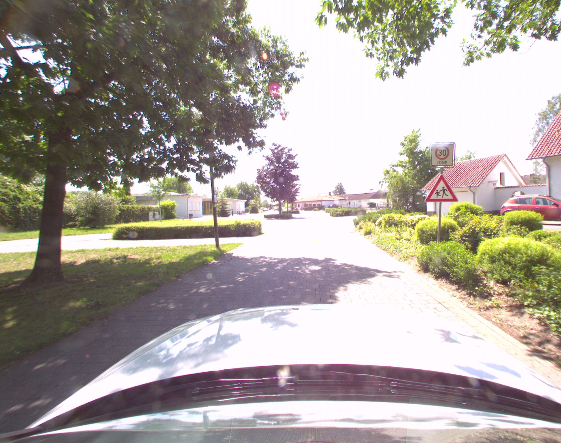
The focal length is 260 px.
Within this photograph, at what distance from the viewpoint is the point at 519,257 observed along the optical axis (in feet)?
13.4

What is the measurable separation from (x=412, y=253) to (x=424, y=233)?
4.46 feet

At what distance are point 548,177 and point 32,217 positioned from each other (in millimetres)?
35081

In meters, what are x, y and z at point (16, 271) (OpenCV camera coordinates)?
(-6.41, 1.18, 7.29)

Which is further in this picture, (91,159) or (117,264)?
(117,264)

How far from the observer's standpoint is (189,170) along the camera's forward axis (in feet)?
28.4

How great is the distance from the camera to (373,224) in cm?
1416

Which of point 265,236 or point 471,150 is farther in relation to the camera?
point 471,150

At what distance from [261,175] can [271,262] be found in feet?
95.5

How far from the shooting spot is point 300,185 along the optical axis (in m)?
59.6

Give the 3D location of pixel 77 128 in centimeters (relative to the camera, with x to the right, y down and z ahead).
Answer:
(-286, -132, 400)

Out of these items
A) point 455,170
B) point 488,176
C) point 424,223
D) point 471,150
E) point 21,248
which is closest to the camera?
point 424,223

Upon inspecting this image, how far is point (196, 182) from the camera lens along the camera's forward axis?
8.81 m

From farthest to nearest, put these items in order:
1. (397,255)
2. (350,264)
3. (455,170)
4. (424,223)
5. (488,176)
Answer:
1. (455,170)
2. (488,176)
3. (424,223)
4. (397,255)
5. (350,264)

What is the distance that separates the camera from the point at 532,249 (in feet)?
13.3

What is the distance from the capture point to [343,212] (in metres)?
33.6

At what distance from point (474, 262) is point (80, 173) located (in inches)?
354

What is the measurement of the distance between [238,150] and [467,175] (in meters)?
20.2

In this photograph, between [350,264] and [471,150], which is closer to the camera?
[350,264]

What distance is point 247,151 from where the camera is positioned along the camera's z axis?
26.3 feet

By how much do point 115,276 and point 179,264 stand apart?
5.03ft

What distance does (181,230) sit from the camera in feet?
45.6

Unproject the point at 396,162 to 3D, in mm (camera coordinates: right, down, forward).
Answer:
(13208, -6568, 27973)
